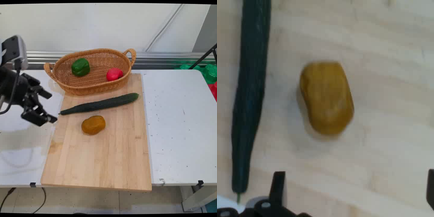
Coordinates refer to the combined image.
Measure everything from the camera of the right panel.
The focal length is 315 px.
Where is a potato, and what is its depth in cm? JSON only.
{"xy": [327, 97], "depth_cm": 35.5}
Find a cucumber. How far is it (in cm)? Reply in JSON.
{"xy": [250, 89], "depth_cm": 38.3}
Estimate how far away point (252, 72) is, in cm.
38.3
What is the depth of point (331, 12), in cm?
44.7
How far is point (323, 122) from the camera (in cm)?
35.6
